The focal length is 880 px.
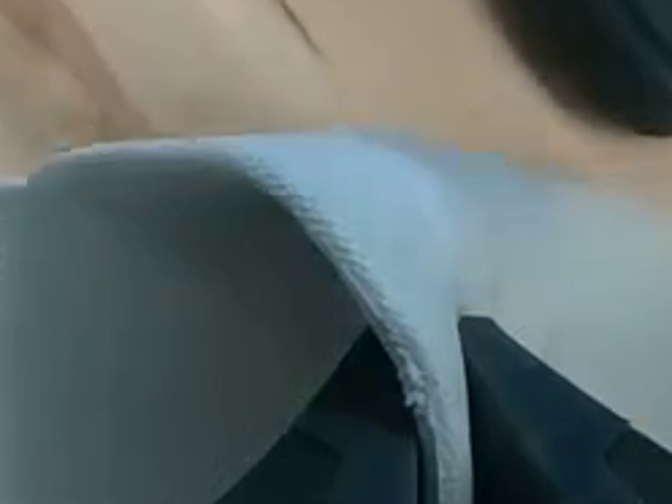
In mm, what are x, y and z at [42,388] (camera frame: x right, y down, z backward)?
(-45, 21, -139)

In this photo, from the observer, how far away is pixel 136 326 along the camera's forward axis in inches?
5.43

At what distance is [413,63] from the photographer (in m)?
0.179

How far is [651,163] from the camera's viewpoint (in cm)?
19.7

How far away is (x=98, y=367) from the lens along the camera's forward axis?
139 millimetres

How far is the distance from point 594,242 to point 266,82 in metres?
0.072

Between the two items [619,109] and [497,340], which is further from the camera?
[619,109]

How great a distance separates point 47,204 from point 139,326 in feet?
0.079

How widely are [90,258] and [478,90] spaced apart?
0.089 m

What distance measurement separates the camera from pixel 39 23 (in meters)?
0.154

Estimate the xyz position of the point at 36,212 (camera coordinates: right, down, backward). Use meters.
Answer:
(-0.047, -0.006, -0.140)

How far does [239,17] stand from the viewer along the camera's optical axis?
168 millimetres

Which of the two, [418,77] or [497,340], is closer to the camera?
[497,340]

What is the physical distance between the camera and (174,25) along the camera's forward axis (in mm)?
162

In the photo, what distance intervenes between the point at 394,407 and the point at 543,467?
0.016 metres

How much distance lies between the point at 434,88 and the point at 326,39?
0.025m

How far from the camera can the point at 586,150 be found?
0.191 m

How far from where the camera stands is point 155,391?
0.453ft

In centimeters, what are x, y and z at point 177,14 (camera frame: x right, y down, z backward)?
(-2.9, -4.4, -16.3)

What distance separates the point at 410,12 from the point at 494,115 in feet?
0.091
